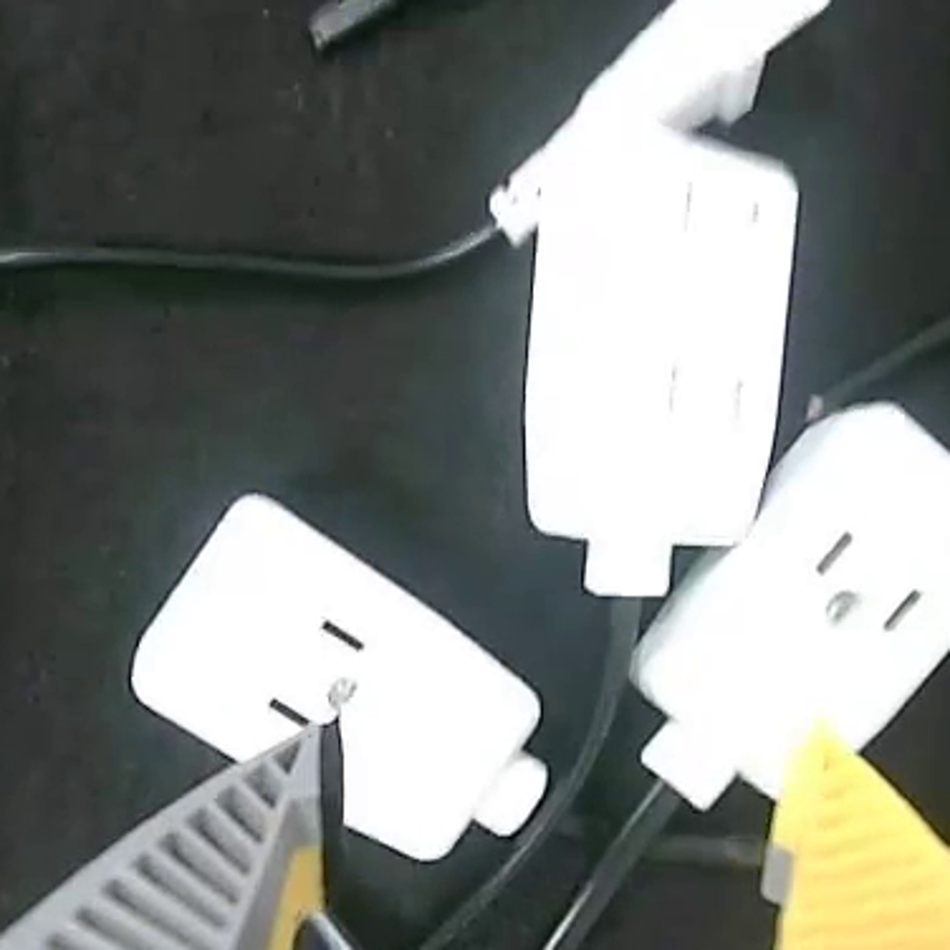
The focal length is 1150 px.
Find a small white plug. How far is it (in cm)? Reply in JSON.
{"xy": [668, 241], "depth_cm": 13.8}
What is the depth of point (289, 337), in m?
0.161
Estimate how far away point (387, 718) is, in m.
0.146
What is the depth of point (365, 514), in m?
0.163
